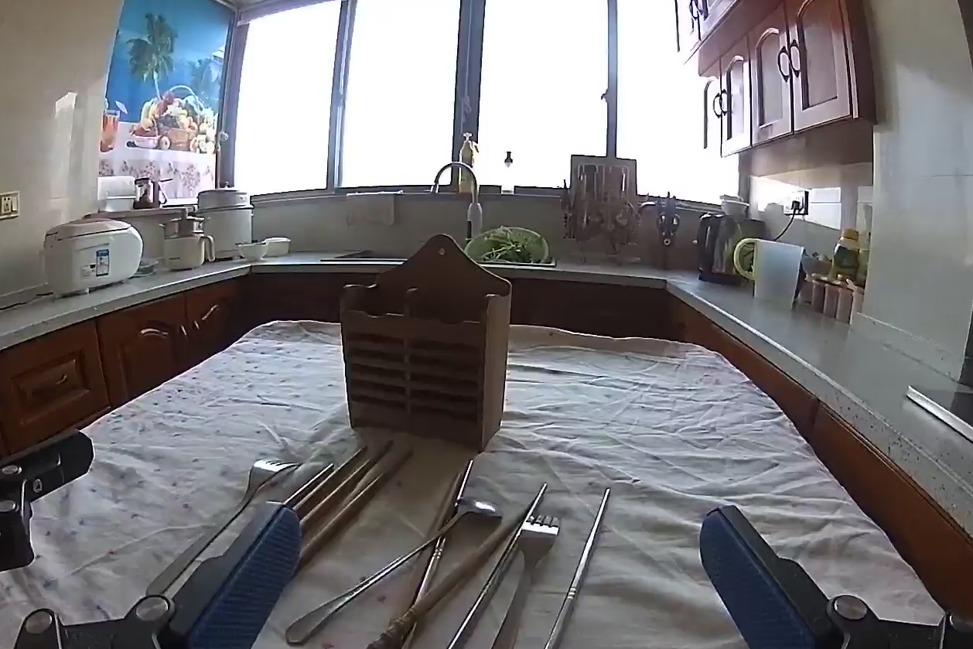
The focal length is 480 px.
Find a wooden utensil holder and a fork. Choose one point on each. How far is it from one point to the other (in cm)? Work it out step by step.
Wooden utensil holder: pixel (426, 335), depth ≈ 41.0 cm
Fork: pixel (537, 537), depth ≈ 29.1 cm
Offset in the image plane ≈ 16.3 cm
Depth offset = 41.0 - 29.1 = 11.9 cm
Total distance = √(offset in the image plane² + depth offset²) = √(16.3² + 11.9²) = 20.2 cm
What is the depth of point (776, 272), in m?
1.01
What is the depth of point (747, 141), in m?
1.27
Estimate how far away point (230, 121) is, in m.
2.04
